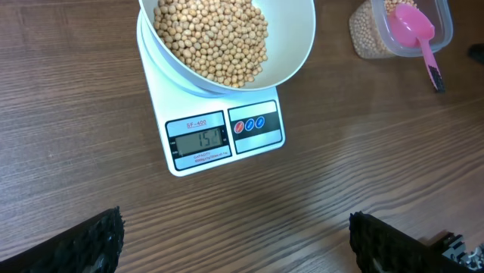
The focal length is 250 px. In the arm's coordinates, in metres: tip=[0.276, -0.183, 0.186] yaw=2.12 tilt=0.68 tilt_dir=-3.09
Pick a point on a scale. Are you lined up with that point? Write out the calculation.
Scale: at (219, 128)
Going straight down, the gripper lands at: (178, 187)
Error right in the image: about 0.042 m
Error up in the image: about 0.068 m
Image right, in the arm's axes = (cos(yaw), sin(yaw)) = (cos(2.12), sin(2.12)) = (-0.522, 0.853)
Image up, in the arm's axes = (-sin(yaw), cos(yaw)) = (-0.853, -0.522)
Move = error right * image right + error up * image up = 0.042 * (-0.522, 0.853) + 0.068 * (-0.853, -0.522) = (-0.080, 0.000) m
Target = tip + move = (0.276, -0.183) + (-0.080, 0.000) = (0.196, -0.183) m
Length of the move = sqrt((-0.080)^2 + 0.000^2) = 0.080 m
Lined up (within 0.02 m)? 0.080 >= 0.02, so no
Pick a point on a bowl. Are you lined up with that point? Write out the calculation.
Bowl: at (290, 14)
Going straight down, the gripper lands at: (178, 187)
Error right in the image: about 0.103 m
Error up in the image: about 0.189 m
Image right, in the arm's axes = (cos(yaw), sin(yaw)) = (cos(2.12), sin(2.12)) = (-0.522, 0.853)
Image up, in the arm's axes = (-sin(yaw), cos(yaw)) = (-0.853, -0.522)
Move = error right * image right + error up * image up = 0.103 * (-0.522, 0.853) + 0.189 * (-0.853, -0.522) = (-0.215, -0.011) m
Target = tip + move = (0.276, -0.183) + (-0.215, -0.011) = (0.061, -0.194) m
Length of the move = sqrt((-0.215)^2 + (-0.011)^2) = 0.215 m
Lined up (within 0.02 m)? 0.215 >= 0.02, so no
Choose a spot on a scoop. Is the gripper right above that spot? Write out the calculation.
Scoop: at (412, 27)
Going straight down, the gripper lands at: (178, 187)
Error right in the image: about 0.327 m
Error up in the image: about 0.234 m
Image right, in the arm's axes = (cos(yaw), sin(yaw)) = (cos(2.12), sin(2.12)) = (-0.522, 0.853)
Image up, in the arm's axes = (-sin(yaw), cos(yaw)) = (-0.853, -0.522)
Move = error right * image right + error up * image up = 0.327 * (-0.522, 0.853) + 0.234 * (-0.853, -0.522) = (-0.370, 0.157) m
Target = tip + move = (0.276, -0.183) + (-0.370, 0.157) = (-0.094, -0.026) m
Length of the move = sqrt((-0.370)^2 + 0.157^2) = 0.402 m
Lined up (within 0.02 m)? 0.402 >= 0.02, so no
